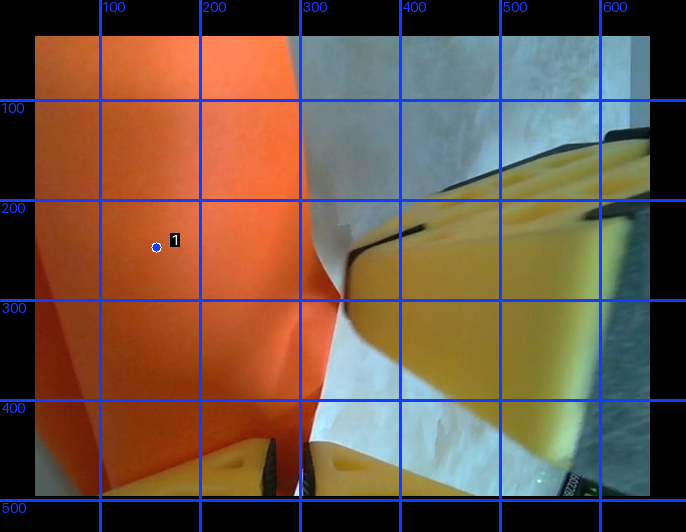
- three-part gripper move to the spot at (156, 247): left 25 mm, up 43 mm and forward 10 mm
